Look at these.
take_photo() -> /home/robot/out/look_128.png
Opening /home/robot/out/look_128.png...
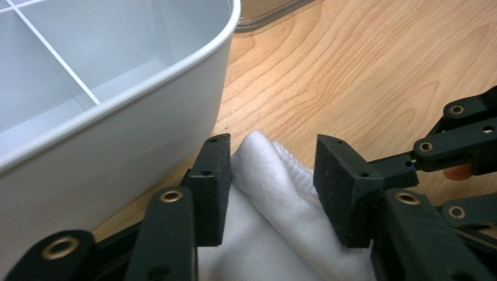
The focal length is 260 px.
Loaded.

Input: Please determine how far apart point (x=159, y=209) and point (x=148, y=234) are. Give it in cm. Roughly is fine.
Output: 1 cm
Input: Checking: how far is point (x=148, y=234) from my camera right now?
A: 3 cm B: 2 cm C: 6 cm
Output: C
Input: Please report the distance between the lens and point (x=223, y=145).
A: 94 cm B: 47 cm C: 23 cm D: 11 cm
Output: D
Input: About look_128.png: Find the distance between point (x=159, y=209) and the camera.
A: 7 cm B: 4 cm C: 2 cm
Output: A
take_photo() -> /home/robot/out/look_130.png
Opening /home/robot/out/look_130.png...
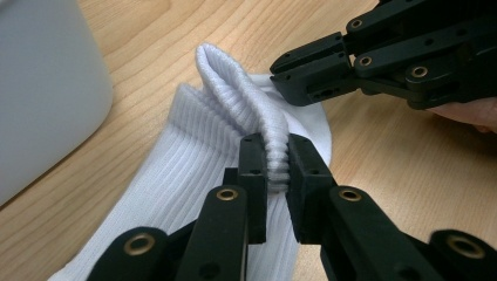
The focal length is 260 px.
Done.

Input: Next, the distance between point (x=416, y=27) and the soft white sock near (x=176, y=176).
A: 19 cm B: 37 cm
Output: A
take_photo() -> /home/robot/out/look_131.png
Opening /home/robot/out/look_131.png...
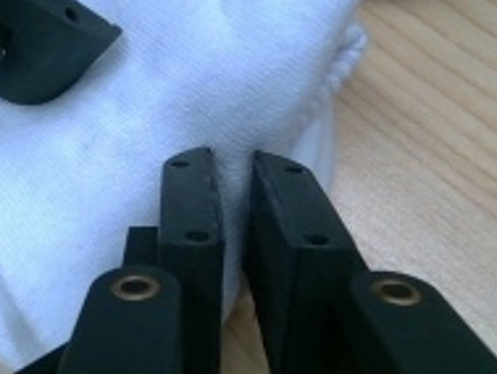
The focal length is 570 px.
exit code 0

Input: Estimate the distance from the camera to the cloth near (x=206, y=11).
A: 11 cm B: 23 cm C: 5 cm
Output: A
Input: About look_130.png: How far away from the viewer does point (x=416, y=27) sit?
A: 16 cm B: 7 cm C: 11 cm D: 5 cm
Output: A
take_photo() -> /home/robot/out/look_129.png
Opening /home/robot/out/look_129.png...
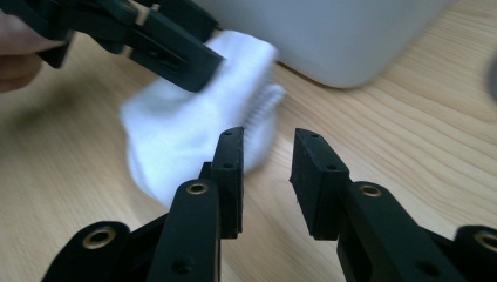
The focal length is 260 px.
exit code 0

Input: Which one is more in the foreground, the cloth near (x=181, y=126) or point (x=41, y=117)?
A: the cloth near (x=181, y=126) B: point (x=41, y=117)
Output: A
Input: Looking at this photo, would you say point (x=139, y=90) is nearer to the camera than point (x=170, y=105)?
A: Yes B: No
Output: B
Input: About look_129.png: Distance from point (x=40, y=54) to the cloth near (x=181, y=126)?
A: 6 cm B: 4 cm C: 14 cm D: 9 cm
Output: D
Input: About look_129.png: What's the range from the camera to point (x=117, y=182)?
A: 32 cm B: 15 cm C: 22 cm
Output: B
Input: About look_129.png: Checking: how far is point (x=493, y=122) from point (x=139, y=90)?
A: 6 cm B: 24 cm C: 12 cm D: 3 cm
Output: B
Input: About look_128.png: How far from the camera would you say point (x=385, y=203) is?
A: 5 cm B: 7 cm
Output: B
